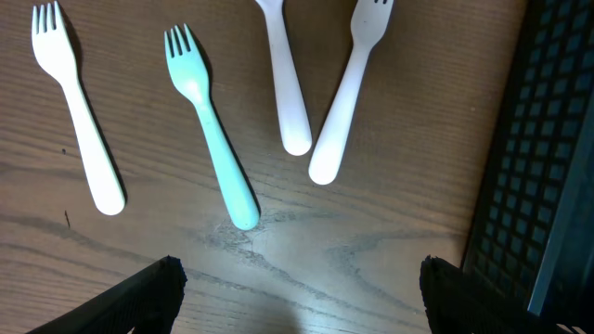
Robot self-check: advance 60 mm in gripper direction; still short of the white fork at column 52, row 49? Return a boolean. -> True
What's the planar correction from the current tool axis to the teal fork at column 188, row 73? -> Left by 78 mm; up by 38 mm.
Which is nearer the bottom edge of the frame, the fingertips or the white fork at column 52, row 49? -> The fingertips.
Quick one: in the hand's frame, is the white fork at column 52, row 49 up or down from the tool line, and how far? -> Up by 54 mm.
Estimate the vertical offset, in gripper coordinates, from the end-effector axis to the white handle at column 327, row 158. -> Down by 22 mm.
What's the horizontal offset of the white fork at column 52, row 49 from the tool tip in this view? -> Left by 175 mm.
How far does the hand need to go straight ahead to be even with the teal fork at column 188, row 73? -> 150 mm.
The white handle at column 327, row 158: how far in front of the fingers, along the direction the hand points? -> 137 mm.
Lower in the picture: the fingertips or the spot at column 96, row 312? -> The spot at column 96, row 312.
